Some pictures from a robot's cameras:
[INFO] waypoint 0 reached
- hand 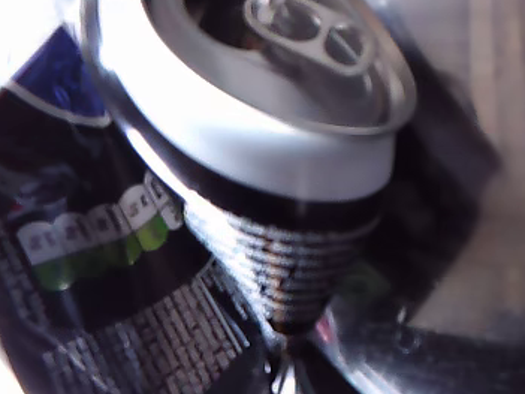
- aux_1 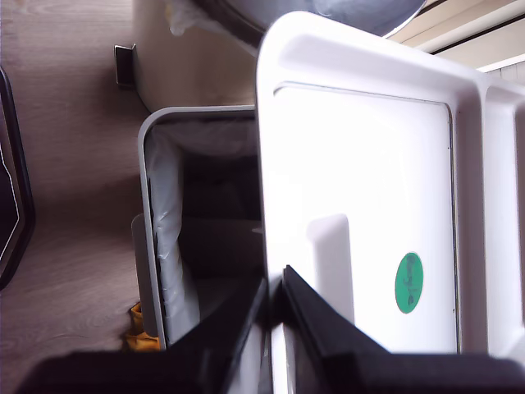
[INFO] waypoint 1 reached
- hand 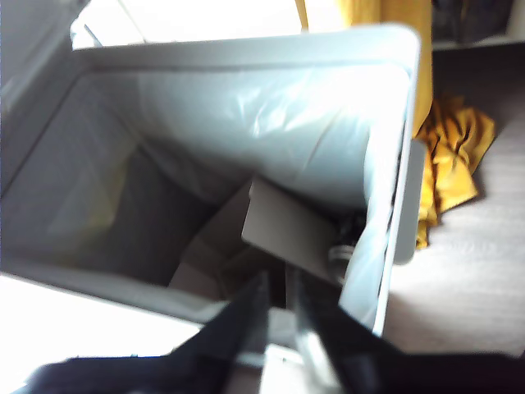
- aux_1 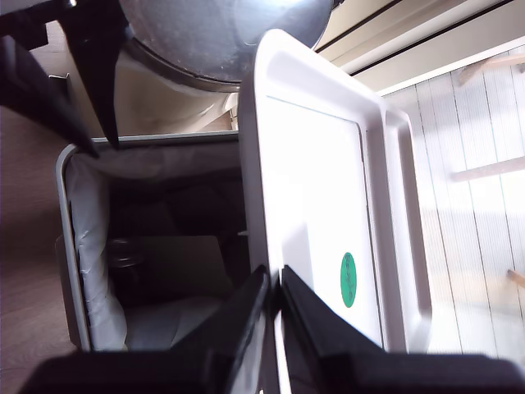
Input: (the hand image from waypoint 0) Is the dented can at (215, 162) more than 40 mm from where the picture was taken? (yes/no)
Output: yes
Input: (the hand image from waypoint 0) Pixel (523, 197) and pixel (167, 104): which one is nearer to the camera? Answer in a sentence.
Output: That's pixel (167, 104).
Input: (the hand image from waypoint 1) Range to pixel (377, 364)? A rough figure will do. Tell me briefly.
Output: Approximately 56 mm.
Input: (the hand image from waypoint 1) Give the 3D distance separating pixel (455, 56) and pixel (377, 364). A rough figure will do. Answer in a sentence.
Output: It's about 1243 mm.
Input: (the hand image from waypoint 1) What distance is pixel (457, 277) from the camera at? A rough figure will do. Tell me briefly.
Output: Looks like 800 mm.
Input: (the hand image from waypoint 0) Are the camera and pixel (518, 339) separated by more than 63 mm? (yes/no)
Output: yes
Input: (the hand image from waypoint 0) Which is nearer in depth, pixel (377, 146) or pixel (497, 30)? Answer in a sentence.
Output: It's pixel (377, 146).
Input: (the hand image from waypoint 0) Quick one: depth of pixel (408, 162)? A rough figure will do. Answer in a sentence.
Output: That's 140 mm.
